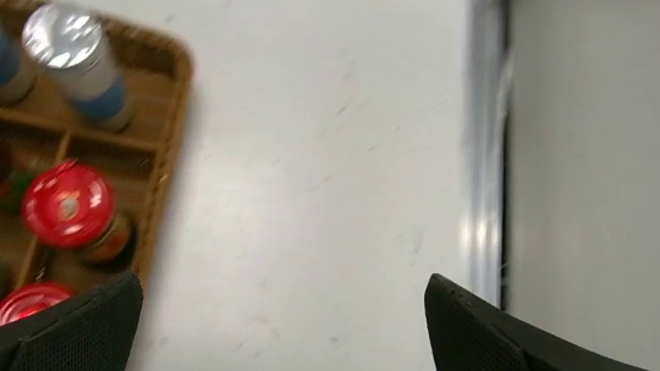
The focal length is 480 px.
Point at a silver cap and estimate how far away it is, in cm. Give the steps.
Location: (62, 37)
Edge pixels: (22, 36), (102, 36)
Span in pixels = 102 - 22 = 80 px
Real span ≈ 5.9 cm
Depth = focal length × real span / span in pixels = 480 × 5.9 / 80 = 35.4 cm
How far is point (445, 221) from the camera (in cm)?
57.9
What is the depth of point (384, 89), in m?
0.598
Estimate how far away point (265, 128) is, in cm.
55.9
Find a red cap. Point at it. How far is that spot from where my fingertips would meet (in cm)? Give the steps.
Where the fingertips would meet: at (280, 285), depth ≈ 14.9 cm
Red cap: at (66, 203), depth ≈ 36.0 cm
Ahead = object depth - fingertip depth = 36.0 - 14.9 = 21.1 cm
Right of the fingertips ≈ -17.1 cm
Down from the fingertips ≈ -3.8 cm
Straight-line distance = √(ahead² + right² + down²) = √(21.1² + (-17.1)² + (-3.8)²) = 27.4 cm
